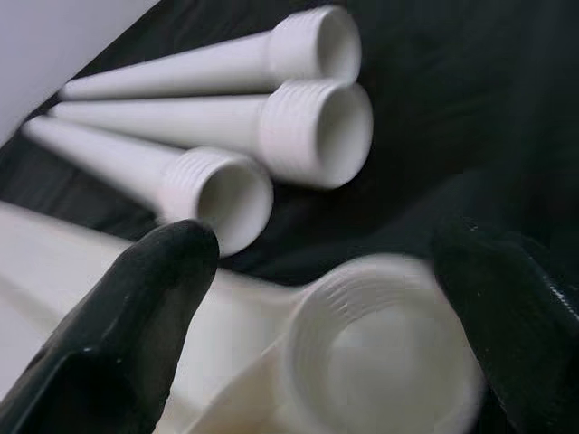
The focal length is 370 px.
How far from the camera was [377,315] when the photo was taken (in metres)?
0.12

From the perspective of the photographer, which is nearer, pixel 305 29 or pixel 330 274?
pixel 330 274

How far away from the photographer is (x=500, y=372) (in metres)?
0.07

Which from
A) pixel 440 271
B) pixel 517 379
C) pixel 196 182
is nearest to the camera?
pixel 517 379

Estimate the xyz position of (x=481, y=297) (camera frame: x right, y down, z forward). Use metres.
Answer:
(0.040, 0.017, 0.078)

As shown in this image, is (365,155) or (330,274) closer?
(330,274)

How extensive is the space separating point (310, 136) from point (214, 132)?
76 mm

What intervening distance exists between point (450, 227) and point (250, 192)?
0.12 metres

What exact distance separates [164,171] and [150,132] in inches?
3.60

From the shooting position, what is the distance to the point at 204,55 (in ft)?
0.87

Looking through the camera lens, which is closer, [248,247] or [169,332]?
[169,332]

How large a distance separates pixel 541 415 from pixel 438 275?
0.04 m

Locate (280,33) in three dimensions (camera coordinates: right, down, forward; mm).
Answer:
(-8, -107, 211)

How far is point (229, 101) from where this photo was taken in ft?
0.70

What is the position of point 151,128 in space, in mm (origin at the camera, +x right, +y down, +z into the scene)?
(-105, -65, 268)

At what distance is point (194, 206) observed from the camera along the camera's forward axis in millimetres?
172

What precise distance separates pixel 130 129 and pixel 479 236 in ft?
0.94

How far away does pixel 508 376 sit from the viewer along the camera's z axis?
0.230 feet

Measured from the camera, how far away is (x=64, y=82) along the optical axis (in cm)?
56.2

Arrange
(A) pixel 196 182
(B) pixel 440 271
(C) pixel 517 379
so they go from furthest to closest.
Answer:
(A) pixel 196 182 > (B) pixel 440 271 > (C) pixel 517 379

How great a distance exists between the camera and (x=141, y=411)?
6.2 centimetres

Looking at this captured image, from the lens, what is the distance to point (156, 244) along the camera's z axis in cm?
7.5

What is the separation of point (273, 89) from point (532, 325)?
0.20 m
